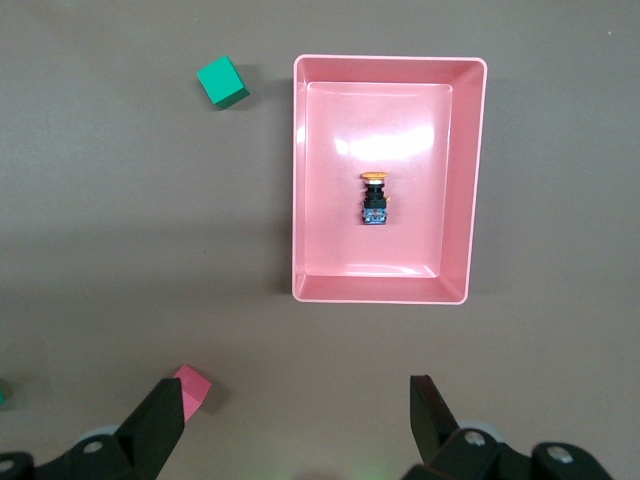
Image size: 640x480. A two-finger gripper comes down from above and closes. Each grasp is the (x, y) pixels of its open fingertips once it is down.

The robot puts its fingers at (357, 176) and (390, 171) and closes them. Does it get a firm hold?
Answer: Yes

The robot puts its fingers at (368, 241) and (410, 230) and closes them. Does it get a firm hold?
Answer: No

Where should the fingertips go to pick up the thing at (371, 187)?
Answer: [[356, 197], [390, 197]]

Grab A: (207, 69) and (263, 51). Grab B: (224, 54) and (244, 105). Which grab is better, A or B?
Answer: B

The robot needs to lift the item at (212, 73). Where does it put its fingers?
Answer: [[205, 96], [248, 72]]

